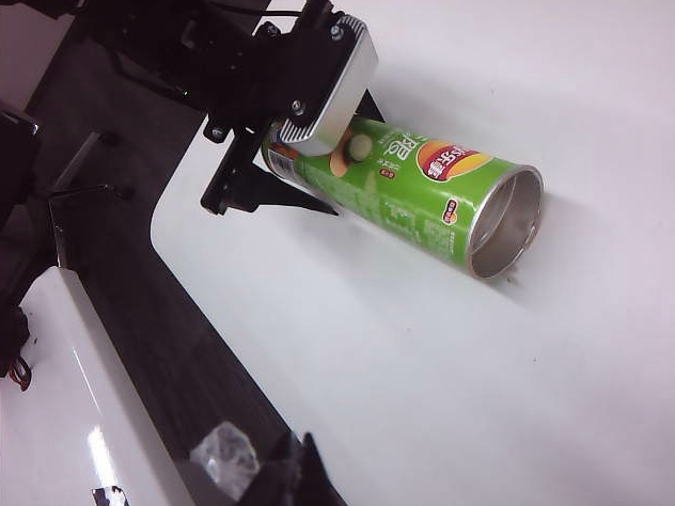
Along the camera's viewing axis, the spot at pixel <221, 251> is 48.9cm out.
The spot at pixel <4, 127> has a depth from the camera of 233.2cm.
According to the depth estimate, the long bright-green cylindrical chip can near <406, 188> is 27.7cm from the camera.
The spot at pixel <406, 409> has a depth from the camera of 32.1cm.
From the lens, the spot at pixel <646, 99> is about 28.5cm away.
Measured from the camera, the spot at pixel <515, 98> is 33.8cm away.
